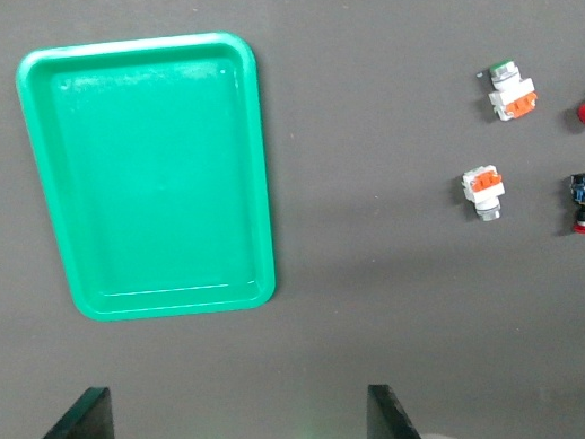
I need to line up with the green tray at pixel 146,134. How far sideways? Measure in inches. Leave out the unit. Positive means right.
-5.4
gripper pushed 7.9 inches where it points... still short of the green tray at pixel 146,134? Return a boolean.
True
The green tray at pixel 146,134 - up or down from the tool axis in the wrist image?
up
